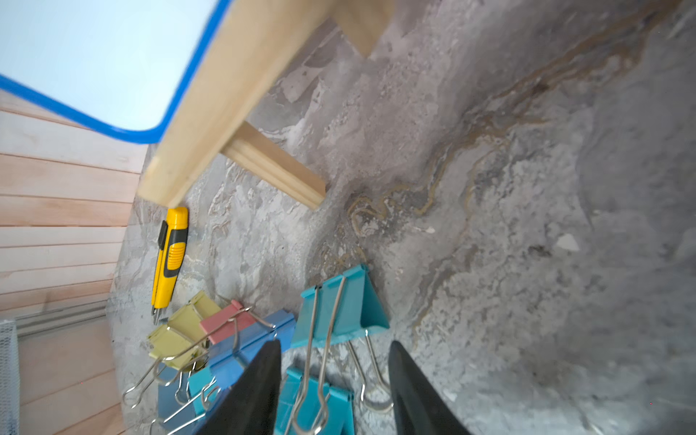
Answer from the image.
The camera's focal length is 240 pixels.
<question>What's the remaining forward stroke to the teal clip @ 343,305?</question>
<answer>Estimated 1.3 in.</answer>
